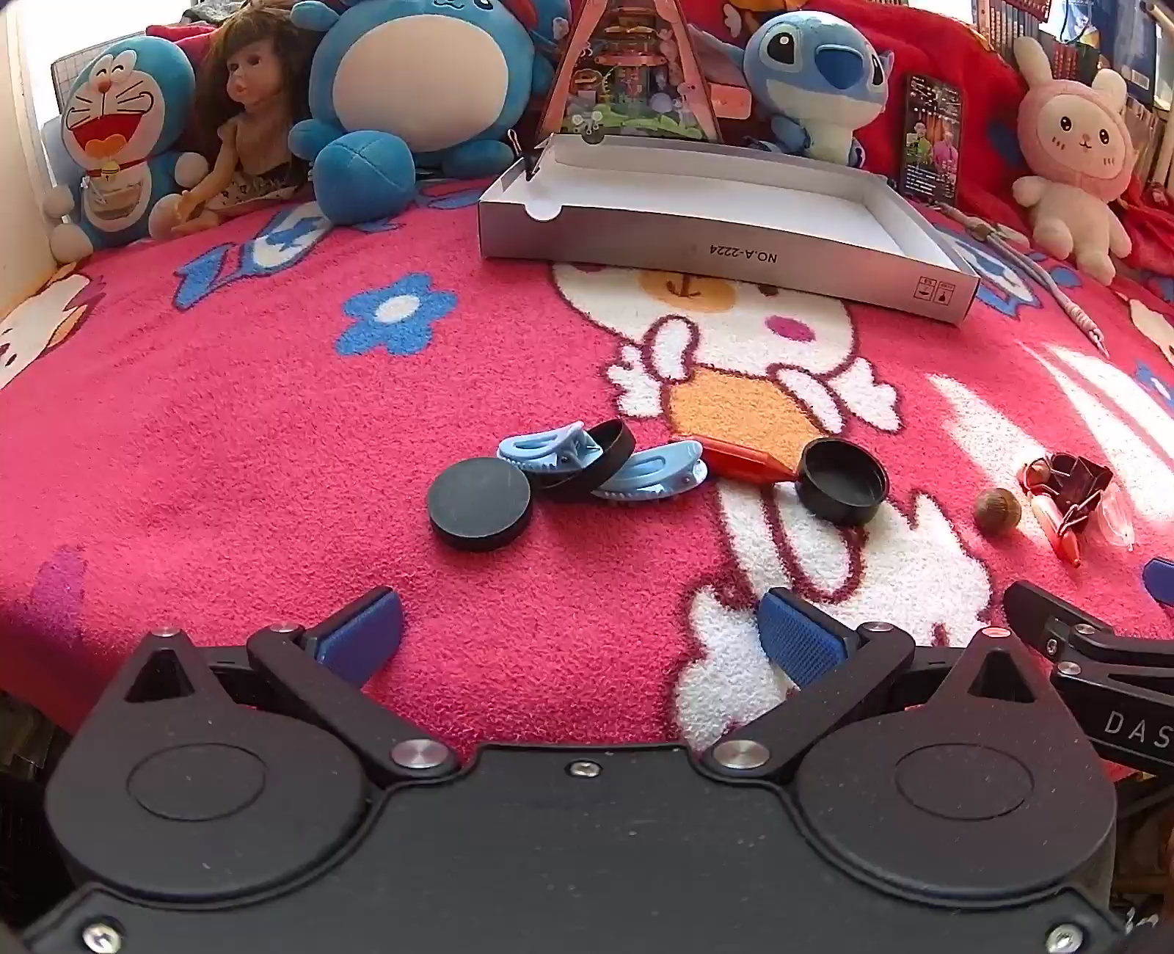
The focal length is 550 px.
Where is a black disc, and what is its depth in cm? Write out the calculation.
Position in the image: (479, 503)
Edge pixels: (427, 504), (530, 504)
Size in the image = 530 − 427 = 103 px
Actual size ≈ 3.2 cm
Depth = focal length × actual size / size in the image = 550 × 3.2 / 103 = 17.1 cm
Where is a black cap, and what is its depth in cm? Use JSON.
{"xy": [842, 481], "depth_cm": 17.6}
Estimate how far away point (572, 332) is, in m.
0.24
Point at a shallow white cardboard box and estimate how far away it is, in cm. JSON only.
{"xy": [723, 243], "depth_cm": 26.7}
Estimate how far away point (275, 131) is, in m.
0.38
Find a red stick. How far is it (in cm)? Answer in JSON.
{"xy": [738, 459], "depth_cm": 17.5}
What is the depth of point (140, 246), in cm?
37.0
